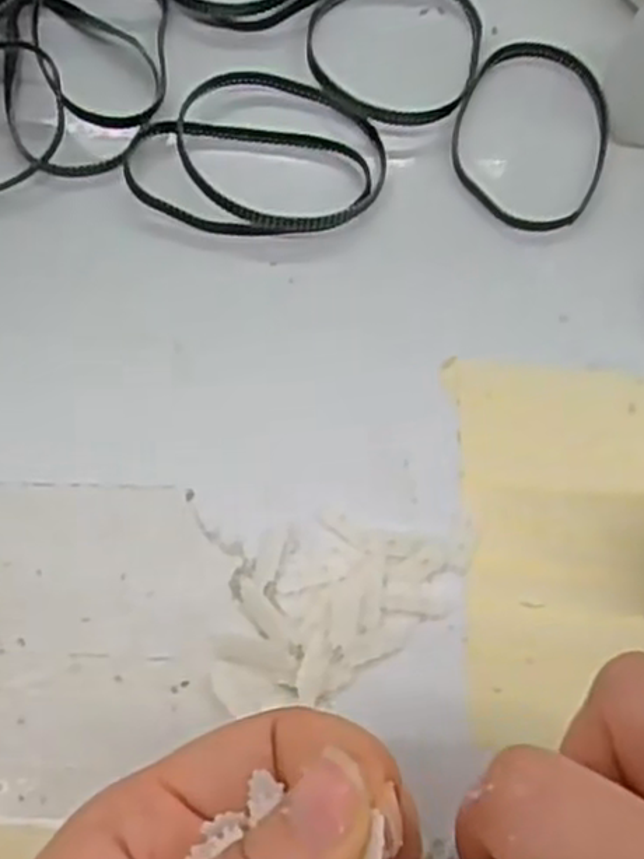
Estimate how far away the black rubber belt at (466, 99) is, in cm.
30.2
